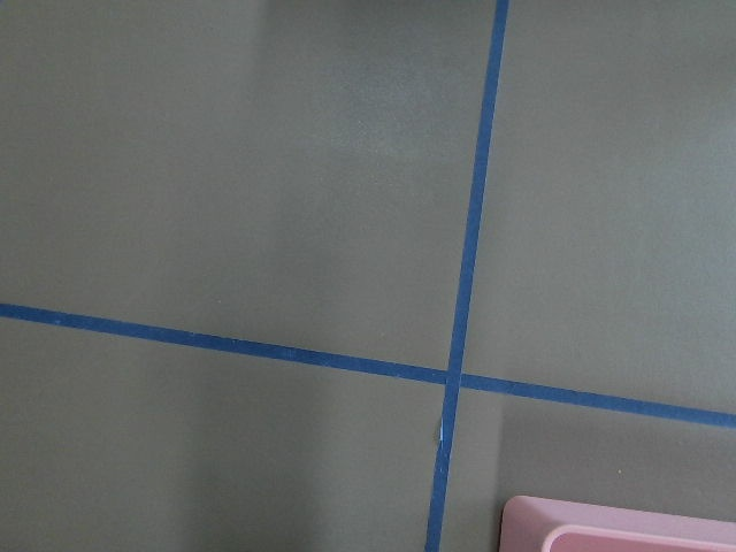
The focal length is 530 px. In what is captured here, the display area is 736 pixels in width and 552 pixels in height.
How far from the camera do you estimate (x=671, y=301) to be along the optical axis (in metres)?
0.401

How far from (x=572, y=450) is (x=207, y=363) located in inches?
10.57

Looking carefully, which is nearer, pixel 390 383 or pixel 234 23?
pixel 390 383

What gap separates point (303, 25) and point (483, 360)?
0.974 feet

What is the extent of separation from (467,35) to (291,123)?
0.160 metres

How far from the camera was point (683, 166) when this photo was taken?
418 mm

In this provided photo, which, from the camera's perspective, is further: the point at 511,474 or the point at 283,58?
the point at 283,58

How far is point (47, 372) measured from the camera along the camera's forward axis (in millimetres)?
376

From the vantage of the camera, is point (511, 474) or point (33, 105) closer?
point (511, 474)

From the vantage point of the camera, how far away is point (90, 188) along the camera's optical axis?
0.397 meters

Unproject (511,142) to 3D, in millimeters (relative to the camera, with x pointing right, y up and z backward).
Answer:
(111, 103, -416)

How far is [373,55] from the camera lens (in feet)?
1.385

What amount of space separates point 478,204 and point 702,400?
21.9 centimetres

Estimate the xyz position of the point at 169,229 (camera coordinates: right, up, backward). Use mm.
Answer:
(-148, 33, -395)

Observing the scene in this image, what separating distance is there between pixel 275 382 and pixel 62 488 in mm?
160

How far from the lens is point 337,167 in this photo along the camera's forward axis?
1.336ft

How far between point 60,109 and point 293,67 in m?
0.181

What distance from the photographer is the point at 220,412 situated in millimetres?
376

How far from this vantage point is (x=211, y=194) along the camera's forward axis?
1.313 ft

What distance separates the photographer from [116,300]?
0.385 metres

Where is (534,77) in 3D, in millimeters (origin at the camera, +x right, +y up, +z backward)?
(132, 157, -425)
